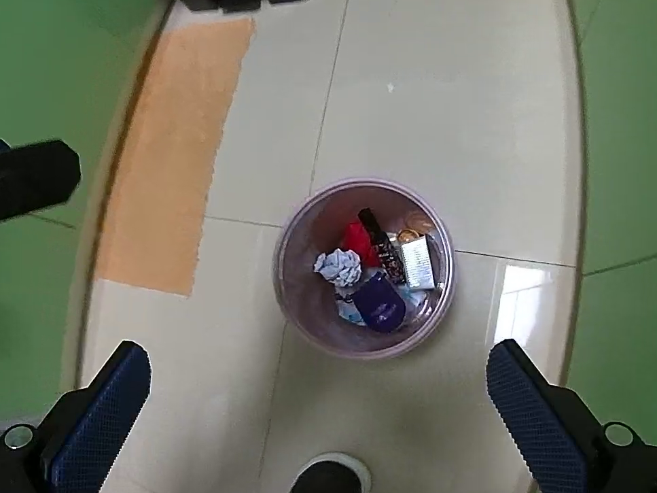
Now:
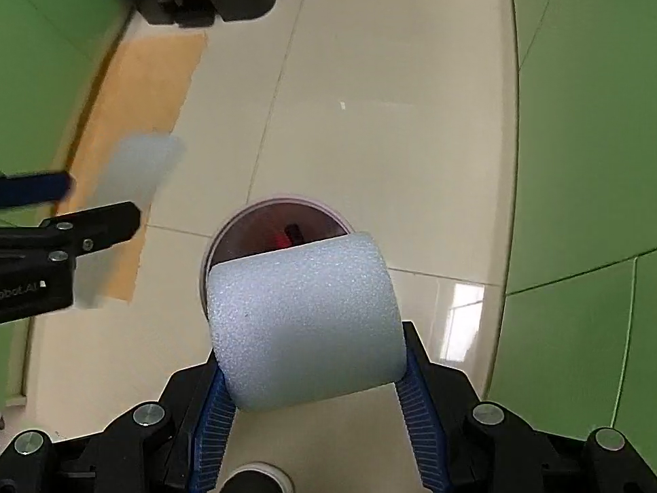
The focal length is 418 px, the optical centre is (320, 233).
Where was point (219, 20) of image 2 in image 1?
[265, 4]
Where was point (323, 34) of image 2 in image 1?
[375, 13]
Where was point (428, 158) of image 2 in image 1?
[494, 136]
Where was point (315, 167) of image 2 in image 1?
[380, 149]
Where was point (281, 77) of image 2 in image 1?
[336, 58]
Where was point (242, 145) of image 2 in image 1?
[301, 129]
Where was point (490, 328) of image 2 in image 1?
[566, 311]
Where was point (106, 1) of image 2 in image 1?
out of view
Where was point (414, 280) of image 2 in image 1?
[485, 263]
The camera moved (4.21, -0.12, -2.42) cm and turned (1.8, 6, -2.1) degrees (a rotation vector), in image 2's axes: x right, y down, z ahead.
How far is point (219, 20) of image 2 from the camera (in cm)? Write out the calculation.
Match in image 1: (265, 4)
Lens distortion: too large to triangulate
Depth ≈ 86.1 cm
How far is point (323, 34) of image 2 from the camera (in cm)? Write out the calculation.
Match in image 1: (375, 13)
Lens distortion: too large to triangulate
Depth ≈ 80.1 cm
